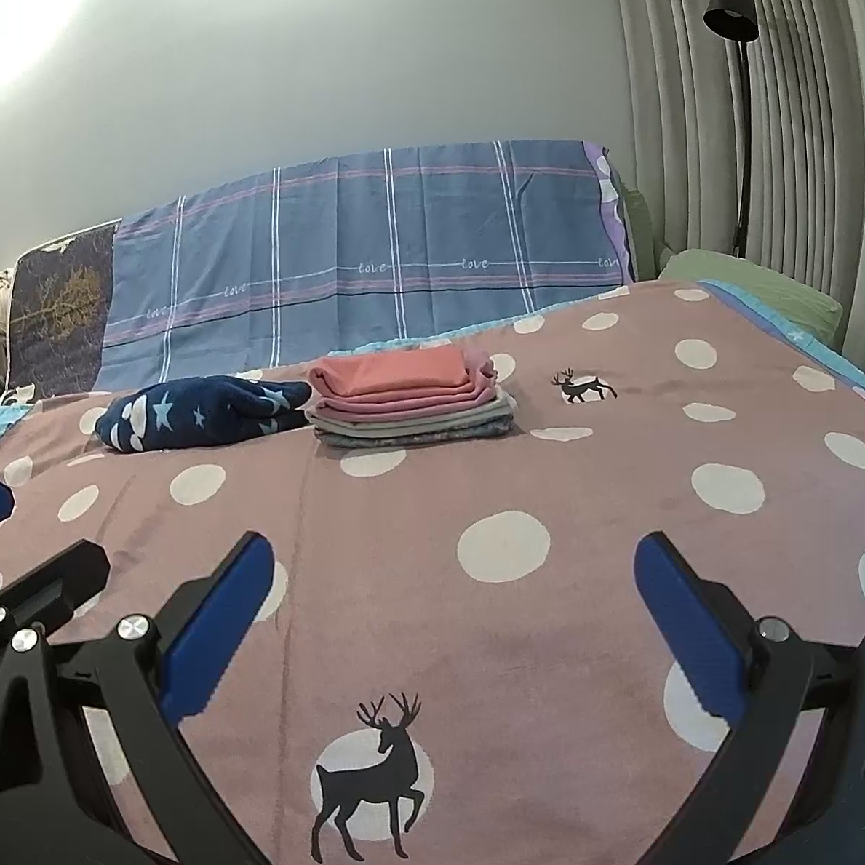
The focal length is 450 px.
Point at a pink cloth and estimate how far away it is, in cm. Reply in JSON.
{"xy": [437, 367], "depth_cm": 51.2}
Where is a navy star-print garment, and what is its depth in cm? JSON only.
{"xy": [206, 409], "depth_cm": 51.2}
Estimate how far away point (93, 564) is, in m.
0.098
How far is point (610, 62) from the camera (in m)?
1.165
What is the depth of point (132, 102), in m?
0.921
